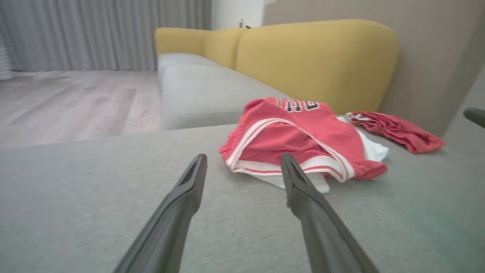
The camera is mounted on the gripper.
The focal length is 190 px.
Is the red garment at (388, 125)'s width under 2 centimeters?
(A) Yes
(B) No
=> (B)
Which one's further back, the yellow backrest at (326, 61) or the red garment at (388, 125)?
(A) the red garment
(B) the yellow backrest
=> (B)
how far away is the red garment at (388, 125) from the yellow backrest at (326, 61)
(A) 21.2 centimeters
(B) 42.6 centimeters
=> (B)
